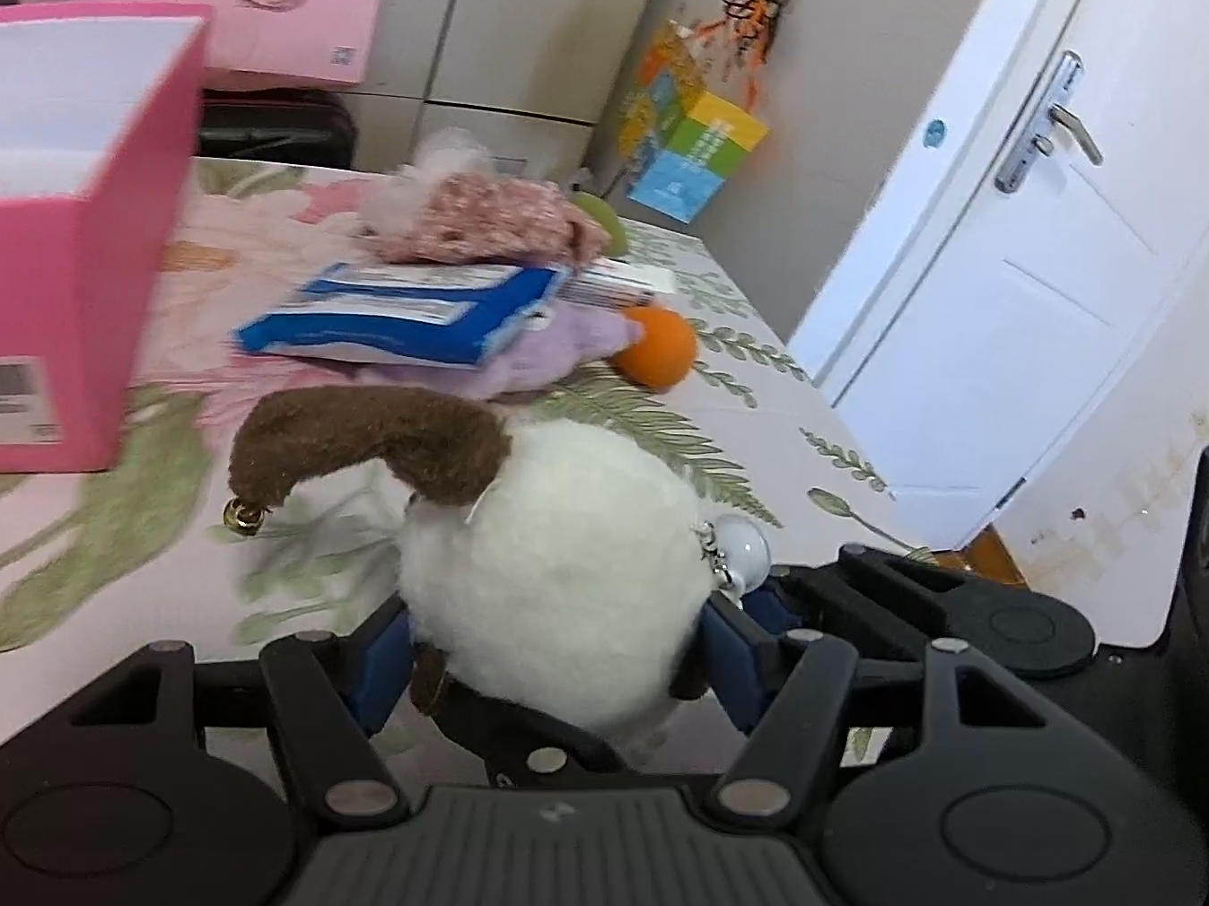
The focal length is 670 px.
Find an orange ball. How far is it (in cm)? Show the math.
Pixel: (661, 357)
Opposite edges: (647, 386), (664, 308)
Span in pixels = √((664 − 647)² + (386 − 308)²) = 80 px
True span ≈ 3.5 cm
Distance = focal length × true span ÷ span in pixels = 670 × 3.5 ÷ 80 = 29.3 cm
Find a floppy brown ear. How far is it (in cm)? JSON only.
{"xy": [447, 447], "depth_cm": 11.0}
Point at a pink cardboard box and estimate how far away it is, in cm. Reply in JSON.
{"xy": [33, 265], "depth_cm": 10.8}
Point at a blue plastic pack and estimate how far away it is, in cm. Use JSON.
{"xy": [452, 317], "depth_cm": 20.1}
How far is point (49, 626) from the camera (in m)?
0.130
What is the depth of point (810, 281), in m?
0.628
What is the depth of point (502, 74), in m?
0.839
